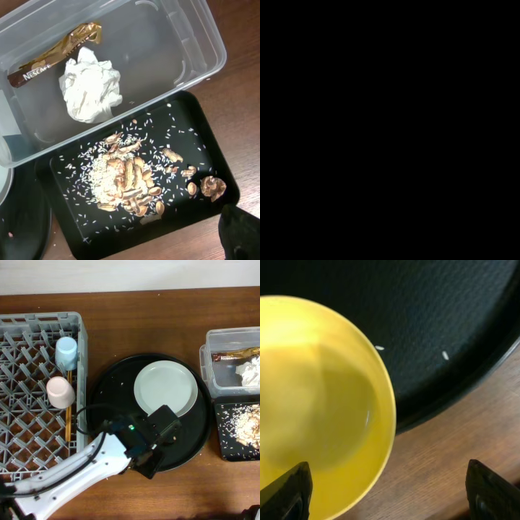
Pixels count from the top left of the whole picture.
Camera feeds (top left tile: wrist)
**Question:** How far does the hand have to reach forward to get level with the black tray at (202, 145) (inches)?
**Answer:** 10.1in

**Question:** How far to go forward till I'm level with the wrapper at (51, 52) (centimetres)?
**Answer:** 33.1cm

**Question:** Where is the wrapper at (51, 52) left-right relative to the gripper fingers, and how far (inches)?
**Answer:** left 3.6in

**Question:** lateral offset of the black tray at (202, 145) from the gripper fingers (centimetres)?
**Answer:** right 15.0cm

